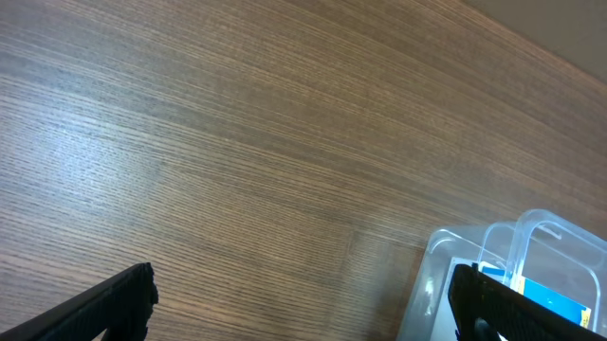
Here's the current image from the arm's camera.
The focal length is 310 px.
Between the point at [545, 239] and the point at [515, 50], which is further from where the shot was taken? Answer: The point at [515, 50]
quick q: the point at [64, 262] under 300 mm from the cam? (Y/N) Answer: Y
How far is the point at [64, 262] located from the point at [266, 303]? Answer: ~143 mm
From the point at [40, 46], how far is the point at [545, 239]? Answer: ~383 mm
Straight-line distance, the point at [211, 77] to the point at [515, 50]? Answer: ~347 mm
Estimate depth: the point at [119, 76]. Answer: ~234 mm
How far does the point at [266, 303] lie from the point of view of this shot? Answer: ~239 mm
